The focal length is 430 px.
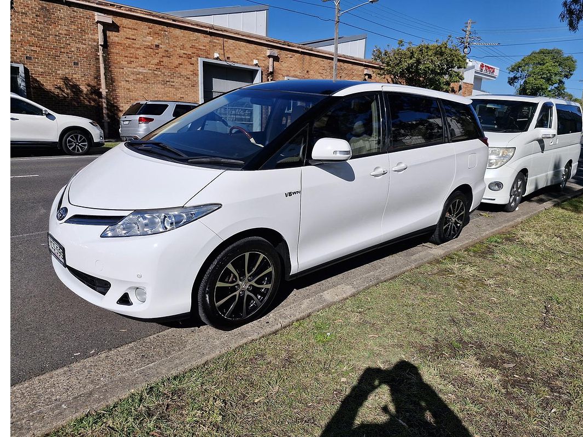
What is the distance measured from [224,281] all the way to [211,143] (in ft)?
3.76

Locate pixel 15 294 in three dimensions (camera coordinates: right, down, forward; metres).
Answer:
(-2.33, 0.64, 3.71)

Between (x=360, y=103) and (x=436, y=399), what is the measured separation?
2514 millimetres

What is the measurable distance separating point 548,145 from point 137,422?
8.01m

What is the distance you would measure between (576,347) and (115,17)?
786 inches

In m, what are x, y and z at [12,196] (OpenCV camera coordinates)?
(-4.47, -0.35, 7.03)

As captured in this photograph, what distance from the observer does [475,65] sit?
159ft

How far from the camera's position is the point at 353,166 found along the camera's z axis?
3740 mm

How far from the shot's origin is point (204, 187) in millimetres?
2904

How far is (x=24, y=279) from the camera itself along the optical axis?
400 cm

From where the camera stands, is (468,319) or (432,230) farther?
(432,230)

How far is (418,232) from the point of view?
476 centimetres

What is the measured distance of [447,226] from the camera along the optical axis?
5173mm

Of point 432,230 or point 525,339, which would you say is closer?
point 525,339

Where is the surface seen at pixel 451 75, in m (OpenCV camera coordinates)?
(9.65, -8.65, 25.83)

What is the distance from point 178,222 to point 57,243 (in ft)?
3.15

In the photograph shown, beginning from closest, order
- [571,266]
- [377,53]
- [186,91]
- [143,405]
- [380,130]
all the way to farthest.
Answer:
[143,405], [380,130], [571,266], [186,91], [377,53]

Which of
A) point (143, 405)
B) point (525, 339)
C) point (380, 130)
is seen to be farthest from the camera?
point (380, 130)

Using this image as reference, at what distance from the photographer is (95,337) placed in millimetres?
3122

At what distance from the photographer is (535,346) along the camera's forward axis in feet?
10.4

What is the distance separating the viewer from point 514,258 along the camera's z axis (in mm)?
5003

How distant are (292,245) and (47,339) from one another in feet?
6.11

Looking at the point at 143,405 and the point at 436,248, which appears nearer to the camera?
the point at 143,405
